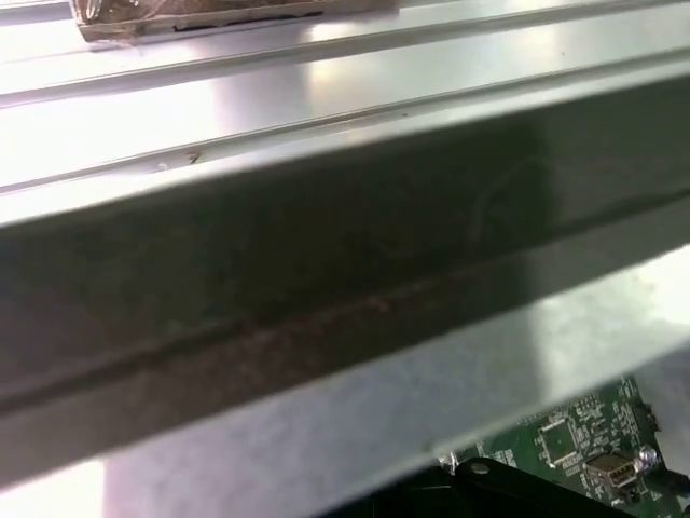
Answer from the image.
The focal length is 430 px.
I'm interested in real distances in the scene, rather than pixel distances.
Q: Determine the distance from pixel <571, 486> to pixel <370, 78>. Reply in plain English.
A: Going straight from pixel <571, 486> to pixel <370, 78> covers 0.22m.
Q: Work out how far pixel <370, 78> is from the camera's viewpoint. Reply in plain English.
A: The depth of pixel <370, 78> is 0.23m.
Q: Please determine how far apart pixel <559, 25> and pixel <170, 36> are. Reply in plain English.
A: Measured in 3D, the distance from pixel <559, 25> to pixel <170, 36> is 0.23m.
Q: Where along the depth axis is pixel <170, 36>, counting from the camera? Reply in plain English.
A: The camera is separated from pixel <170, 36> by 0.20m.
